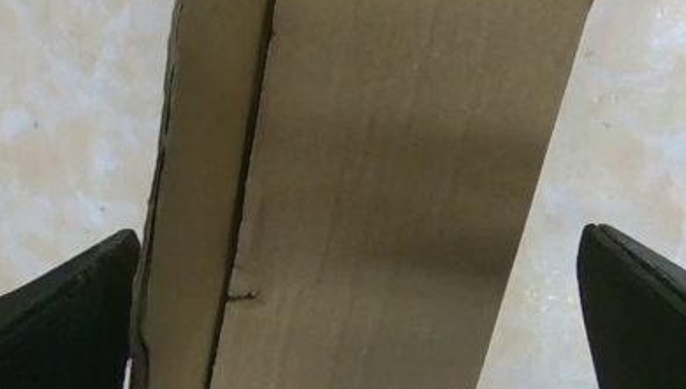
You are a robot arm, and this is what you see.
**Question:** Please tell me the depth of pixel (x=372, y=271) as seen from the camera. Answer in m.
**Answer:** 0.164 metres

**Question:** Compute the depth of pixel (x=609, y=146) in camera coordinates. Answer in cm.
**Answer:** 31.9 centimetres

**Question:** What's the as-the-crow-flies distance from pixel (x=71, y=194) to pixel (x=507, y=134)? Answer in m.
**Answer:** 0.321 metres

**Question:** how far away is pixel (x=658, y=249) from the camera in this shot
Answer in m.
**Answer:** 0.325 metres

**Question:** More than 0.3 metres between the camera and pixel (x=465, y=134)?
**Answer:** nope

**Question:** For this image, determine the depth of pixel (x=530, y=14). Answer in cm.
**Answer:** 14.1 centimetres

